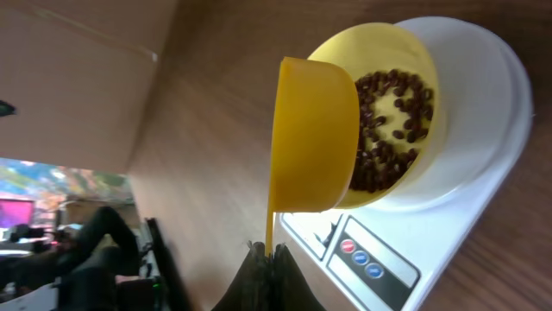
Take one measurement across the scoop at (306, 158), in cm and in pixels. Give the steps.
Real size ≈ 3.2 cm
Opposite edges: (271, 155), (353, 162)
Apparent size = √((353 - 271)² + (162 - 155)²) = 82 px
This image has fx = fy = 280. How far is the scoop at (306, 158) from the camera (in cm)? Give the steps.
Depth = focal length × real size / apparent size = 280 × 3.2 / 82 = 10.9 cm
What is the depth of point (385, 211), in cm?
20.8
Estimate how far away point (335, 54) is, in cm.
20.7
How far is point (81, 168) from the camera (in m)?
0.856
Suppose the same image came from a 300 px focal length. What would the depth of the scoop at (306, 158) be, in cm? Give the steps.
Depth = focal length × real size / apparent size = 300 × 3.2 / 82 = 11.7 cm
